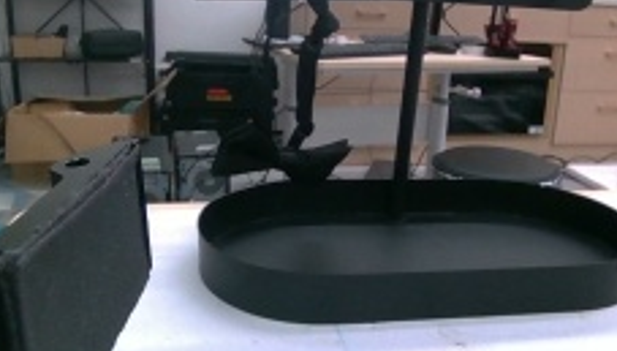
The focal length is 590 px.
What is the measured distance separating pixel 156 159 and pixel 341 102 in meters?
1.285

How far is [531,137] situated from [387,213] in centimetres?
279.6

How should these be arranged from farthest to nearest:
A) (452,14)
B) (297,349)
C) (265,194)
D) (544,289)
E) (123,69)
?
1. (123,69)
2. (452,14)
3. (265,194)
4. (544,289)
5. (297,349)

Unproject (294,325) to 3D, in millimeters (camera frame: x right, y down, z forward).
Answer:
(-7, 81, 325)

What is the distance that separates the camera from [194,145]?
1.848m

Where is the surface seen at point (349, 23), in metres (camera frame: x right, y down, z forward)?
(0.183, -0.683, 2.610)

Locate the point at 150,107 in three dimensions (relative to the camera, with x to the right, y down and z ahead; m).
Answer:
(-0.745, -0.324, 2.808)

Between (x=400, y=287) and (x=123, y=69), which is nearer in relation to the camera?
(x=400, y=287)

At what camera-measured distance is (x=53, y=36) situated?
2.818m

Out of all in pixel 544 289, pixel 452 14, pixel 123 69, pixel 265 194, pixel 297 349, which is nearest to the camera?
pixel 297 349

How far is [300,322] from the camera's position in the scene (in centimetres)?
32.7

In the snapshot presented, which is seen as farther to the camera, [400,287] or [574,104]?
[574,104]

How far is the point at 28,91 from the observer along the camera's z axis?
3042 millimetres

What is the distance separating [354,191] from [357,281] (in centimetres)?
15.7

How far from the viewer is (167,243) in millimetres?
422

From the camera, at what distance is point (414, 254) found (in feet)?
1.355

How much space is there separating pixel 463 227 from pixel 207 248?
216 mm

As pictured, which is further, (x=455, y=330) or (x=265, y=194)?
(x=265, y=194)

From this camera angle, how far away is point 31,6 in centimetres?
297.6

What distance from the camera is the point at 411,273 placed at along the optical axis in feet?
1.054

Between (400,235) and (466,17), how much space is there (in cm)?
250.7

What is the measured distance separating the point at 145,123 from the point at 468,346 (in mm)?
2523

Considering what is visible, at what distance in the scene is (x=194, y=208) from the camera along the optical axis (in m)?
0.491
